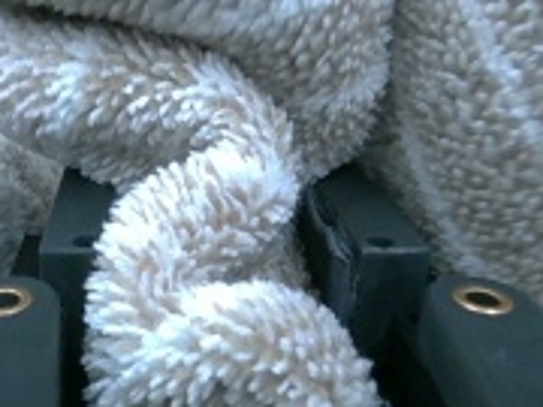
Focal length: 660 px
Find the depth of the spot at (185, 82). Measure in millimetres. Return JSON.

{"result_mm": 80}

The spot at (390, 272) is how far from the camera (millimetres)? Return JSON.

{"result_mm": 82}

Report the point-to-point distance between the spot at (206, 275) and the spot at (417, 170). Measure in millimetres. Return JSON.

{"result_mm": 35}

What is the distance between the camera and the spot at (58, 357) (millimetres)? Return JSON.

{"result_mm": 62}

